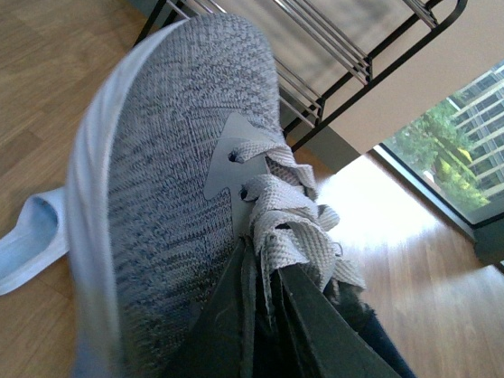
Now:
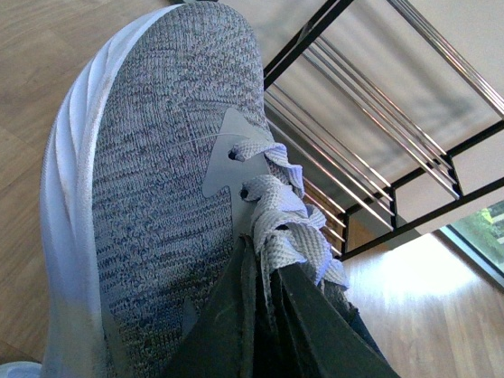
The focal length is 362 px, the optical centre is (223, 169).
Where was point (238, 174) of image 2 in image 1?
moved
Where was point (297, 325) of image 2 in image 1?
on the gripper
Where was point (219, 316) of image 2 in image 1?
on the gripper
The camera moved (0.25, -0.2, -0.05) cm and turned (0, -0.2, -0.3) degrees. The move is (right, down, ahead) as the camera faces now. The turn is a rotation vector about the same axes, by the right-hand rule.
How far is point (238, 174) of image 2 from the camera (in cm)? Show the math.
Same point in image 1: it moved, so can't triangulate
Depth by eye ≈ 11.4 cm
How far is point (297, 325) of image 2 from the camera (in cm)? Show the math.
Same point in image 1: it moves with the camera, so can't triangulate
Depth by eye ≈ 6.5 cm
